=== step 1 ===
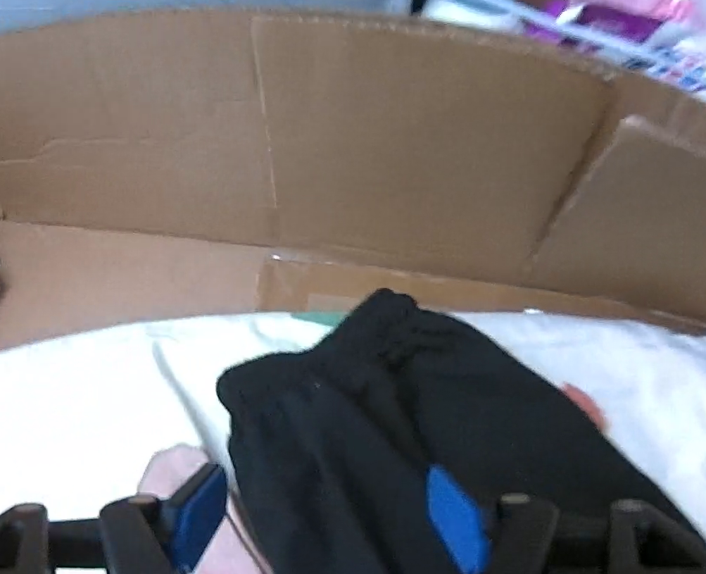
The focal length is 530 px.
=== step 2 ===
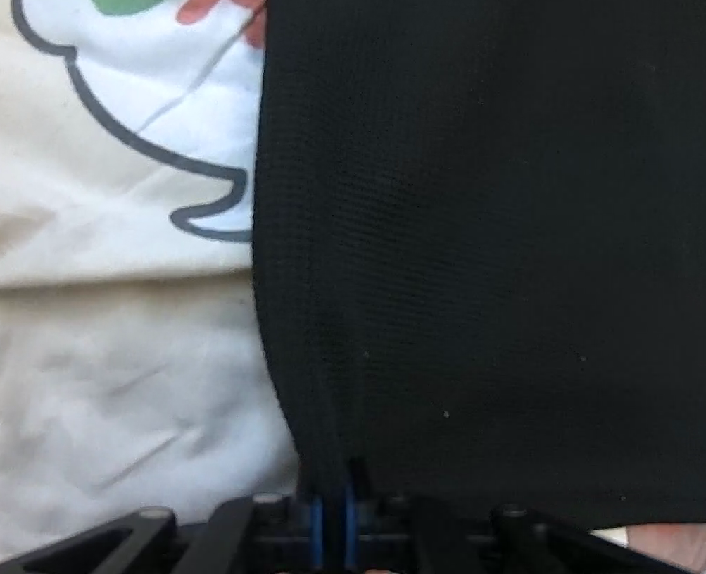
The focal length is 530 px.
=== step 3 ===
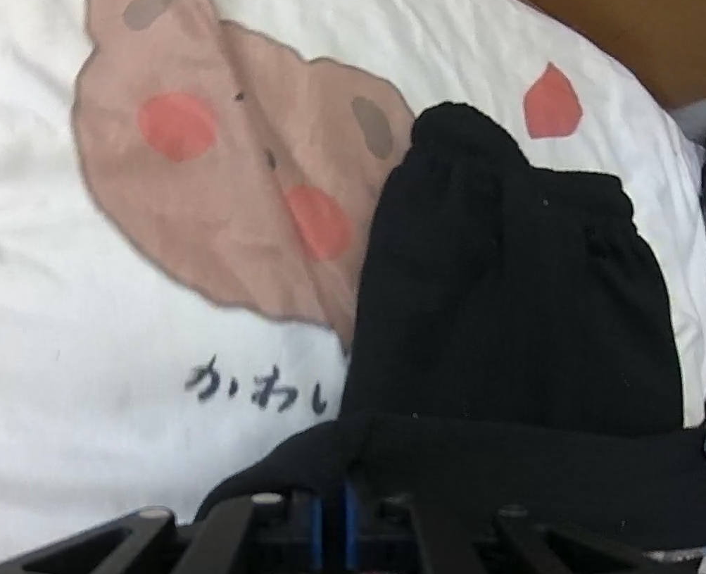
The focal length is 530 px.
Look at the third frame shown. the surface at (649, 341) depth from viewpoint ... 27.4 cm
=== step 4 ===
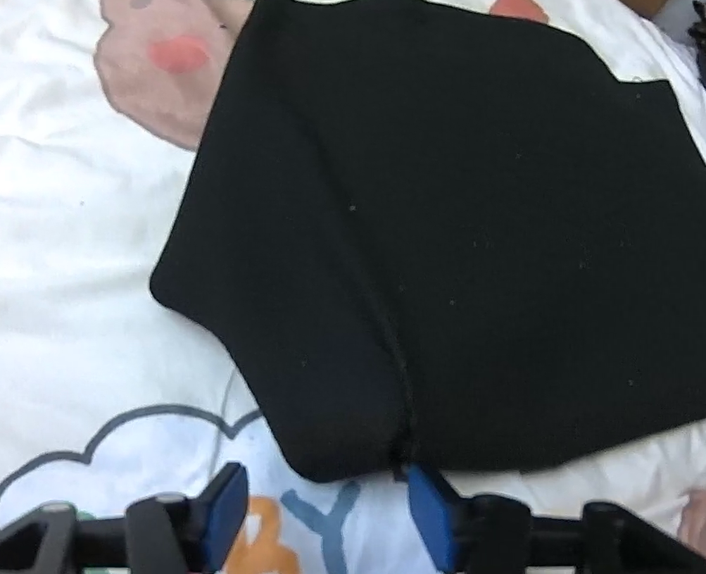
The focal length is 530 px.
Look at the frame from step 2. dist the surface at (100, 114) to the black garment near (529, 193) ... 12.7 cm
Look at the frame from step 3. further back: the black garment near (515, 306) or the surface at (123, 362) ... the black garment near (515, 306)
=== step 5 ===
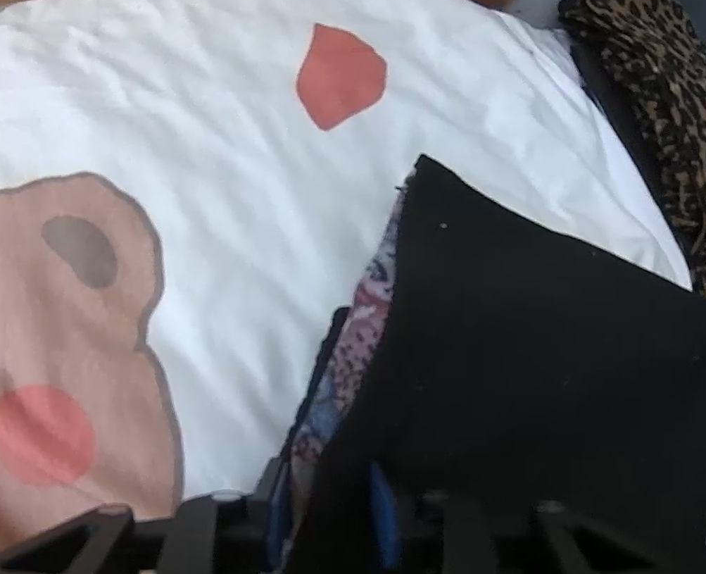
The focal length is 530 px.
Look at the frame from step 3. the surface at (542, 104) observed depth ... 33.0 cm
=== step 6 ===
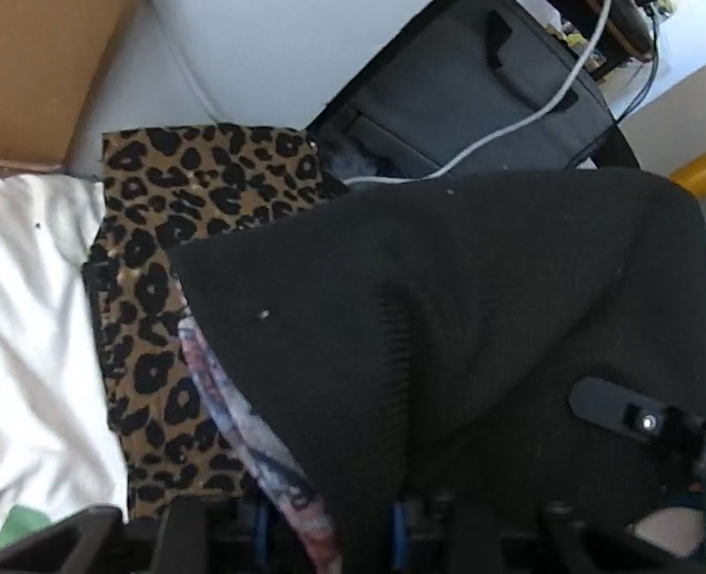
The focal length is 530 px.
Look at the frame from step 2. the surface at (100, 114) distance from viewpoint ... 12.1 cm
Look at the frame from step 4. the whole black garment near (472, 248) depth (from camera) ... 23.2 cm
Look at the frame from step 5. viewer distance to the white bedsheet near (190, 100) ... 22.0 cm
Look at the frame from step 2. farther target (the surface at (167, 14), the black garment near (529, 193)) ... the black garment near (529, 193)
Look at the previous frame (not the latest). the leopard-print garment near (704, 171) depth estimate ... 27.7 cm
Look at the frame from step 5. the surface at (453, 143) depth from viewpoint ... 27.0 cm
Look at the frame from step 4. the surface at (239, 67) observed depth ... 24.6 cm
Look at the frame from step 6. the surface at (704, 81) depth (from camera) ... 154.8 cm
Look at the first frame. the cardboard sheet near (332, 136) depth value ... 36.4 cm
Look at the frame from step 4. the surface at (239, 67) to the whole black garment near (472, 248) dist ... 14.6 cm
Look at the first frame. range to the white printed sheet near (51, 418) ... 32.5 cm
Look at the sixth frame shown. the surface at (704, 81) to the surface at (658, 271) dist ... 197.9 cm
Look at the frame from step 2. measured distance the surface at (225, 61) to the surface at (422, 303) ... 8.6 cm
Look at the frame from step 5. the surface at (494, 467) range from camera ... 16.6 cm
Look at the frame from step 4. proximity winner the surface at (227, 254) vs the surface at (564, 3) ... the surface at (227, 254)
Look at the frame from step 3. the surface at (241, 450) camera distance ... 19.1 cm
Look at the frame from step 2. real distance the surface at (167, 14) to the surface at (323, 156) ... 6.1 cm
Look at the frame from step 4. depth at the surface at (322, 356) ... 19.9 cm
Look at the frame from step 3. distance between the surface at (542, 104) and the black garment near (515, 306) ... 17.3 cm
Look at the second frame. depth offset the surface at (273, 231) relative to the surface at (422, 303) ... -2.1 cm
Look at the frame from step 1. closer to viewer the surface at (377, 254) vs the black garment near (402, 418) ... the black garment near (402, 418)
